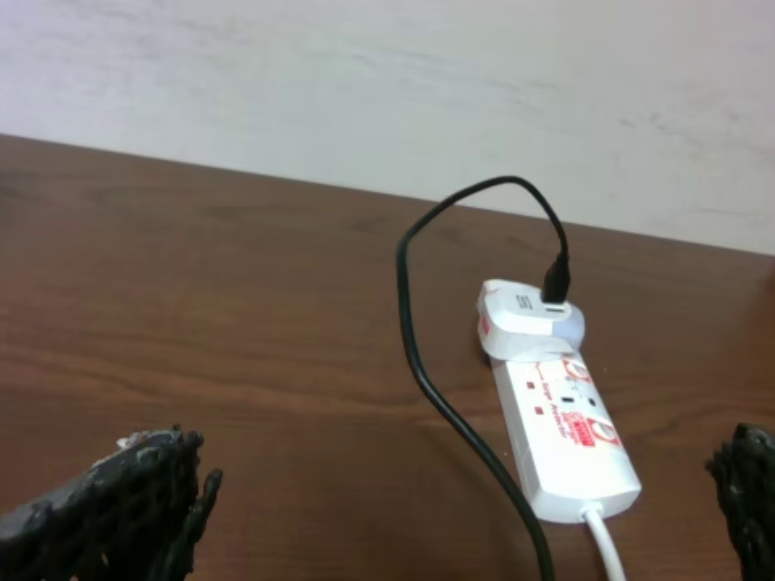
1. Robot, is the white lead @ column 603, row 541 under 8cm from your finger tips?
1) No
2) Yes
1) No
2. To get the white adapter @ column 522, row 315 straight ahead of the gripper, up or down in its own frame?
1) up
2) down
2) down
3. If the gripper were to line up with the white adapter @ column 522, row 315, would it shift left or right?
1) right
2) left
1) right
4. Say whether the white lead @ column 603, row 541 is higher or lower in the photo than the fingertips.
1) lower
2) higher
1) lower
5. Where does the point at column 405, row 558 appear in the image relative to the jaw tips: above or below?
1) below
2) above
1) below
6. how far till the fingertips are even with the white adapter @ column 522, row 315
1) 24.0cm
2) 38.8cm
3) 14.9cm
1) 24.0cm
